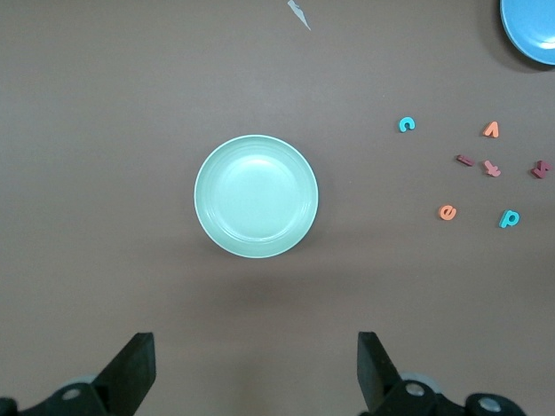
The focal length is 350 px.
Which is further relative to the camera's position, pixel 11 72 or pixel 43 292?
pixel 43 292

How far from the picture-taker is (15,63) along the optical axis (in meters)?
0.541

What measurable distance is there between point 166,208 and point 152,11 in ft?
1.019

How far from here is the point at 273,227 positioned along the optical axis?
1.879 ft

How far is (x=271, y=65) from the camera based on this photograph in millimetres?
544

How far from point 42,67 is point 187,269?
396 mm

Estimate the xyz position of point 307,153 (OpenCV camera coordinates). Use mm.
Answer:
(49, -89, 564)

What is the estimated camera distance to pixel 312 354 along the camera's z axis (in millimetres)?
613

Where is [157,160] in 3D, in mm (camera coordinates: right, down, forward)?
(-196, -79, 563)

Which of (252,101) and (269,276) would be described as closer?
(252,101)

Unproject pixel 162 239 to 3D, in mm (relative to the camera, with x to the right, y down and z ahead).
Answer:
(-194, 54, 582)

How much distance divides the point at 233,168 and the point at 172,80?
0.554 feet

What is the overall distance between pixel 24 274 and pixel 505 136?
0.846m

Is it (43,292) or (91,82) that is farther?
(43,292)

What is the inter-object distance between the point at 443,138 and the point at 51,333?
753 millimetres

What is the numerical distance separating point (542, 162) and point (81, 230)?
0.777 metres

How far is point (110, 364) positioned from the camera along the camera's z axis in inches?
4.72

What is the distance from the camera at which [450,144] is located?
563 mm

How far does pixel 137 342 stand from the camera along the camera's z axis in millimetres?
137

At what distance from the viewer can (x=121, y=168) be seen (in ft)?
1.853

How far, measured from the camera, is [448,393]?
2.049ft
